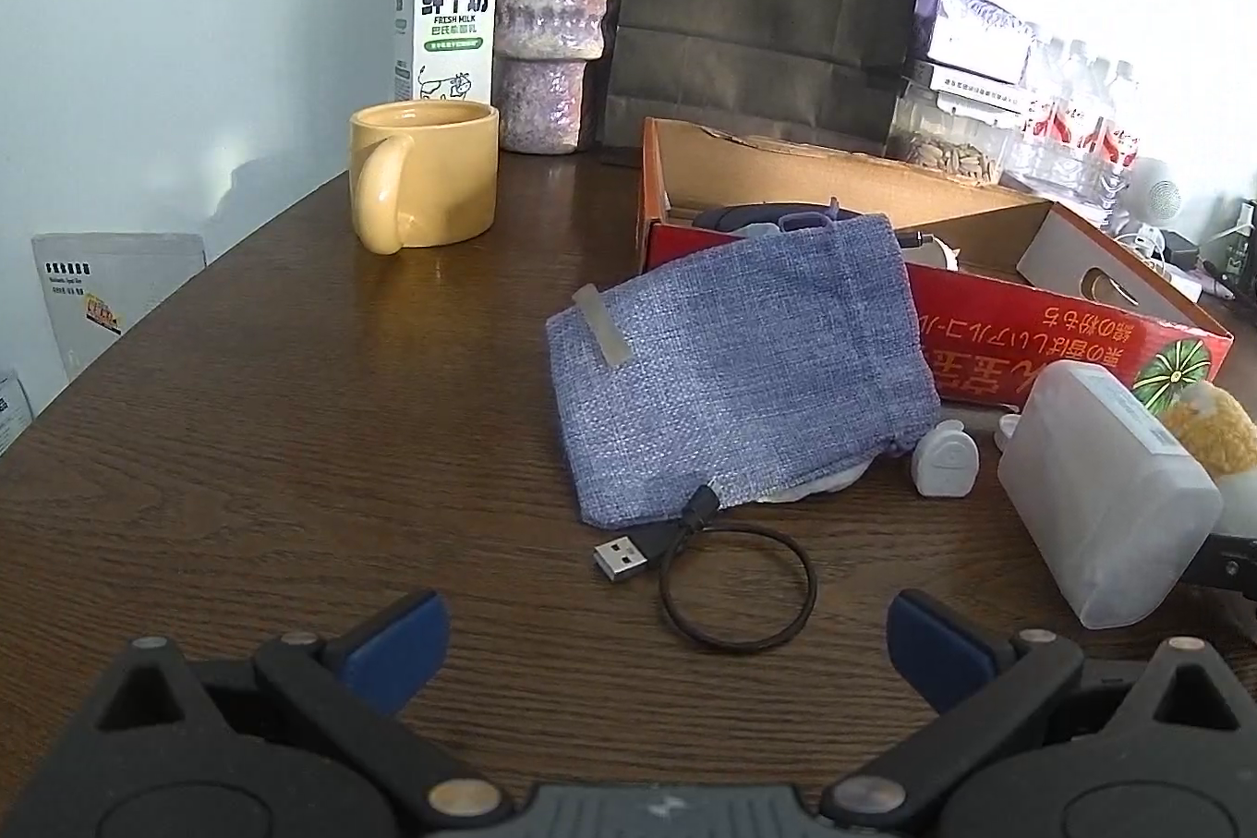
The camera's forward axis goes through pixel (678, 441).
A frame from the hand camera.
Q1. Relative to the camera, where is the blue pouch? Axes are x right, y down, z forward; units are cm.
A1. (4.0, -2.2, 25.1)

